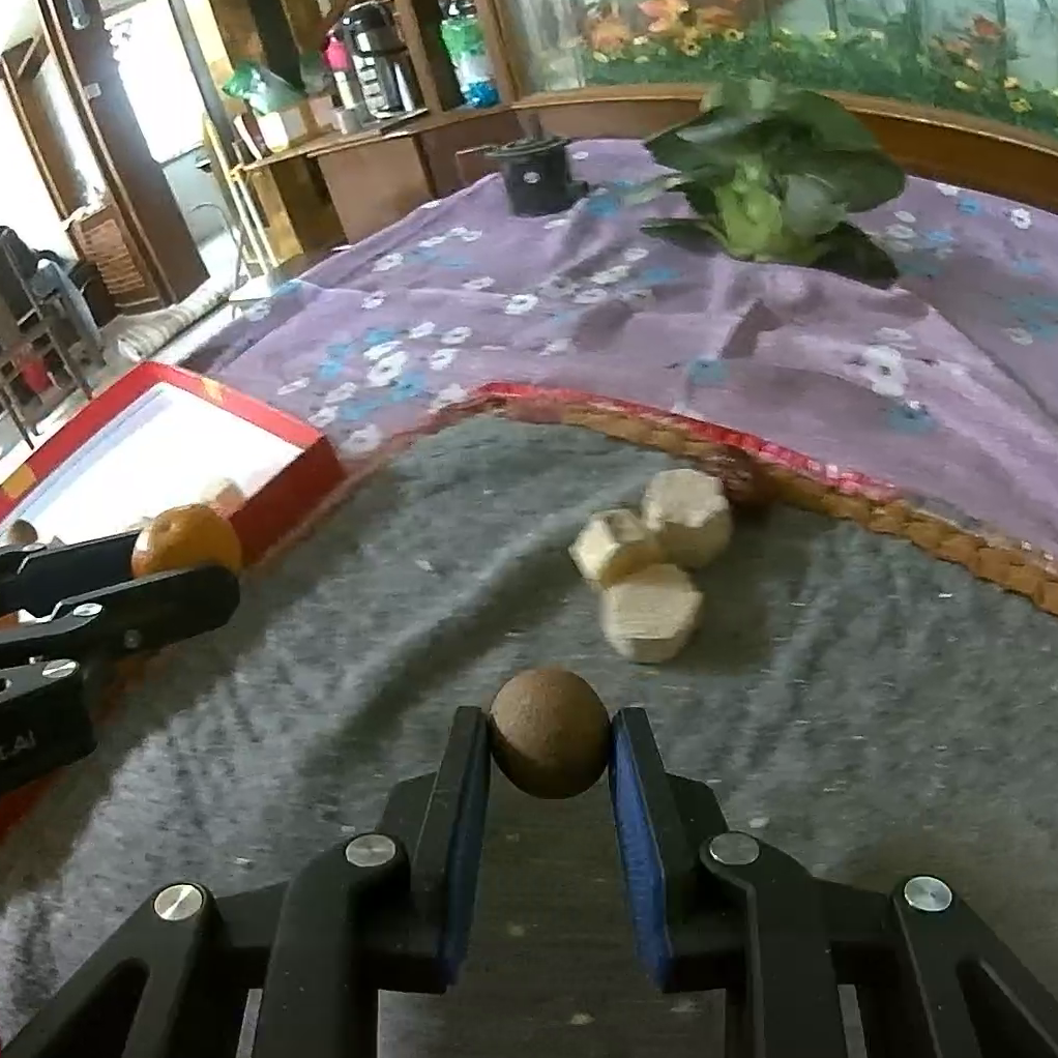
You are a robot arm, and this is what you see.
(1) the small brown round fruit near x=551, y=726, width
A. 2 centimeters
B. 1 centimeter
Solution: A.
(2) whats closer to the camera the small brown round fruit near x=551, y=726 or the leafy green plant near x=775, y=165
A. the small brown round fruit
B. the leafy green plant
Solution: A.
